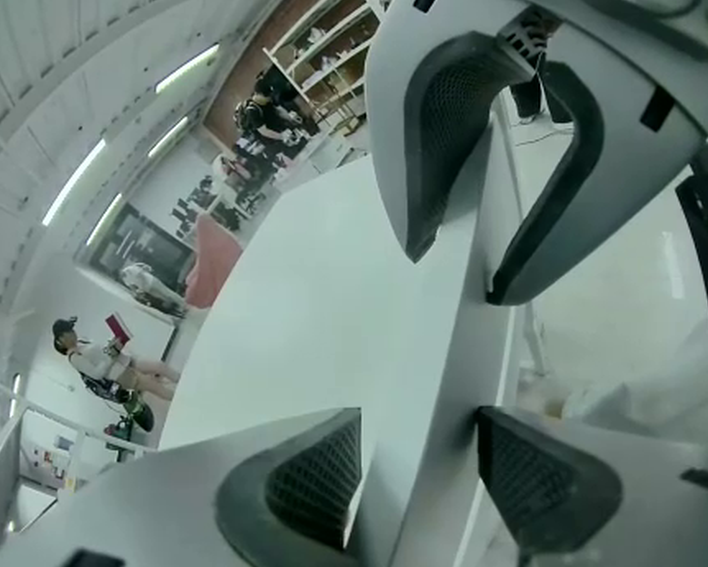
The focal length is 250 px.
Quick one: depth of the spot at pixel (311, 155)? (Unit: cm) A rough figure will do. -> 278 cm
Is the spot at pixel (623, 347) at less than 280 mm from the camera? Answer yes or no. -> No
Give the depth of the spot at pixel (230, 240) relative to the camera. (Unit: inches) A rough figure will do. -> 90 in
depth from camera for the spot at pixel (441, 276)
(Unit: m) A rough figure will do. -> 0.09 m
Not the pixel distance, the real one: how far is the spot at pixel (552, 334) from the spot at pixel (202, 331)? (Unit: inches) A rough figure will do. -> 42 in
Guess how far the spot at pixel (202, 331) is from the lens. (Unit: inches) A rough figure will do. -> 23 in
